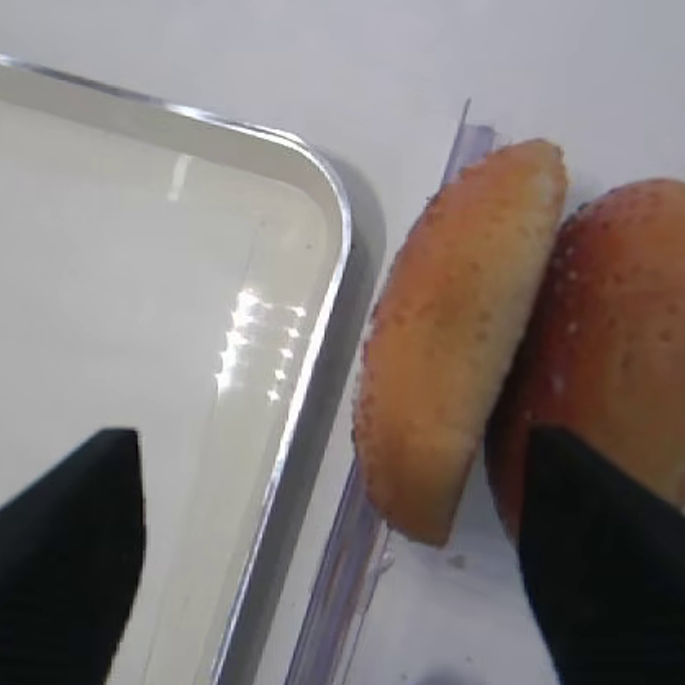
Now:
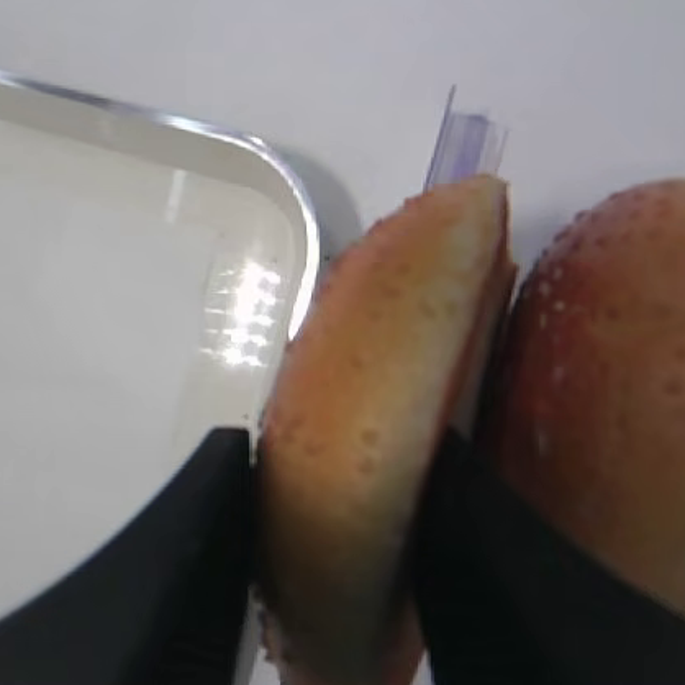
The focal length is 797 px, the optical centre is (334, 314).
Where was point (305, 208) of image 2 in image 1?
[341, 200]
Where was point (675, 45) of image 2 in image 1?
[657, 71]
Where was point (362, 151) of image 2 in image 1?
[387, 155]
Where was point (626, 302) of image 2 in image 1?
[628, 271]
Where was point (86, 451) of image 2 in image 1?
[133, 416]
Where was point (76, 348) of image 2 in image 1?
[126, 324]
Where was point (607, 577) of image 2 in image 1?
on the gripper
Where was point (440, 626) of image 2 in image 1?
on the gripper
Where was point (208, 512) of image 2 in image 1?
on the gripper
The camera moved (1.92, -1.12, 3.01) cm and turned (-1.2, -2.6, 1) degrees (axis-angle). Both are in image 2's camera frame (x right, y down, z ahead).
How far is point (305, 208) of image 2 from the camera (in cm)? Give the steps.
Same point in image 1: (341, 200)
Lens distortion: small
Corrected for the turn = (341, 200) rotated by (1.2, 2.6, -1) degrees = (375, 182)
Shift in x = 375 − 305 = 70 px
Pixels from centre = 375 − 334 = 41 px
Depth = (focal length × move right − pixels from centre × move ahead) ÷ shift = (797 × 1.92 − 41 × 3.01) ÷ 70 = (1530.24 − 123.41) ÷ 70 = 1406.83 ÷ 70 = 20.1 cm
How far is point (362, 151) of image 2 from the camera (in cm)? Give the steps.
Same point in image 1: (387, 155)
Lens distortion: small
Corrected for the turn = (387, 155) rotated by (1.2, 2.6, -1) degrees = (421, 136)
Shift in x = 421 − 362 = 59 px
Pixels from centre = 421 − 334 = 87 px
Depth = (focal length × move right − pixels from centre × move ahead) ÷ shift = (797 × 1.92 − 87 × 3.01) ÷ 59 = (1530.24 − 261.87) ÷ 59 = 1268.37 ÷ 59 = 21.5 cm
